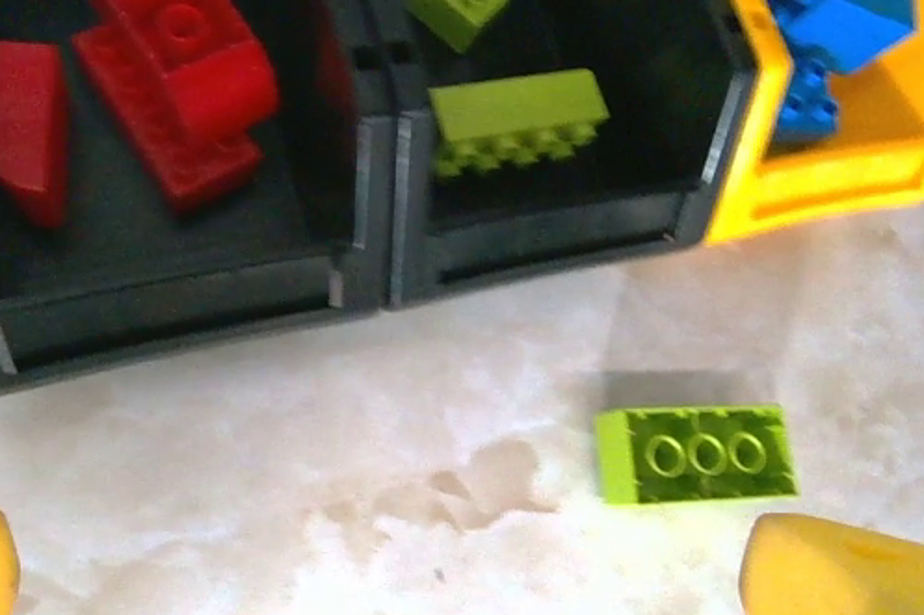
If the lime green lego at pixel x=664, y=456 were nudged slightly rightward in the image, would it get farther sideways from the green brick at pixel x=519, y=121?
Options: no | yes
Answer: yes
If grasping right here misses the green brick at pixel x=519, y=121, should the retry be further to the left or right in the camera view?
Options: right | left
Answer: right
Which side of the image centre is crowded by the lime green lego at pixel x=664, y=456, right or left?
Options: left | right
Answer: right
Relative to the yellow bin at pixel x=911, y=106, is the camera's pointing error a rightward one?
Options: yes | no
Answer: no
